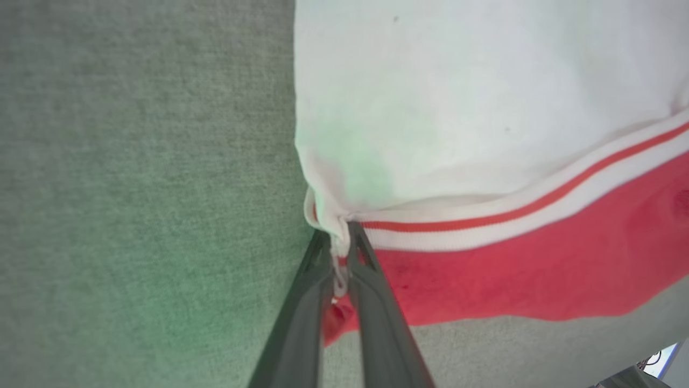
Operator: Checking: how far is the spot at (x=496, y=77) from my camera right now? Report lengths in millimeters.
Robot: 88 millimeters
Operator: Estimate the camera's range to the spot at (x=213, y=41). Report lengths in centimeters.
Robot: 6.8 centimeters
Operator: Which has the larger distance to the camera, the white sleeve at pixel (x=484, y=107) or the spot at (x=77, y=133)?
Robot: the white sleeve at pixel (x=484, y=107)
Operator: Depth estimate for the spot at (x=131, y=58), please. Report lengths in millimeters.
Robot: 64 millimeters
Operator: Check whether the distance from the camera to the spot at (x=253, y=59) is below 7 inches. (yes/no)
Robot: yes
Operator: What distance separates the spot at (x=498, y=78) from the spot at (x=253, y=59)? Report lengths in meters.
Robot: 0.079 meters
